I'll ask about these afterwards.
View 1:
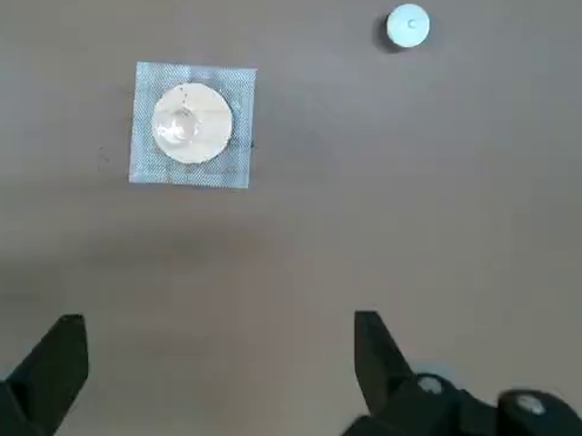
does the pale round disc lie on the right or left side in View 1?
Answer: left
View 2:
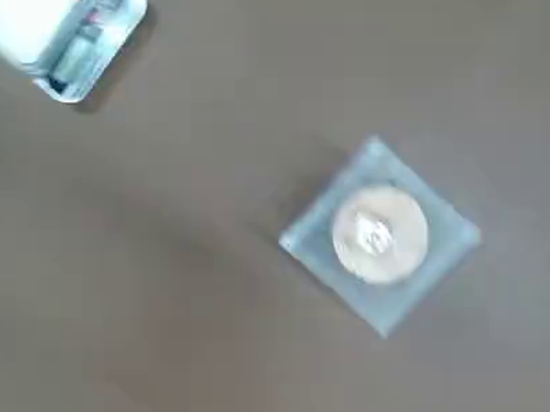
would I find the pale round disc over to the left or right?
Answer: right
